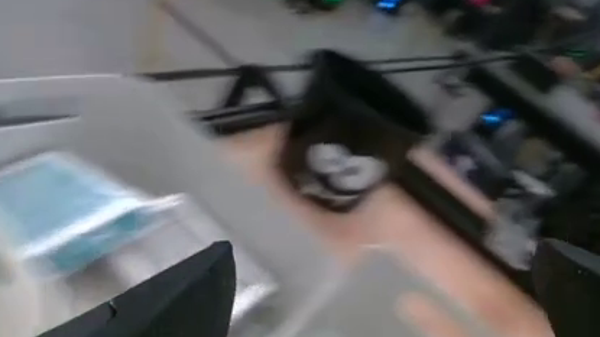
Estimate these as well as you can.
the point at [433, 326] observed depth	0.310 m
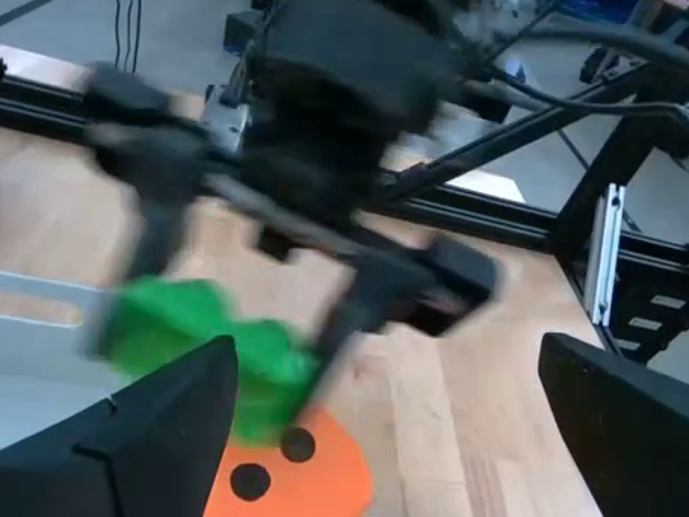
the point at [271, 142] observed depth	0.190 m
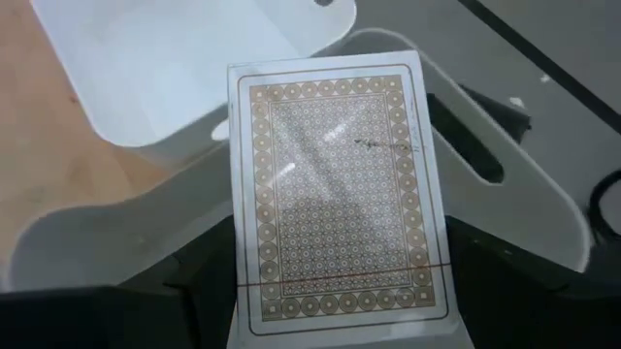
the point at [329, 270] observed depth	0.093 m
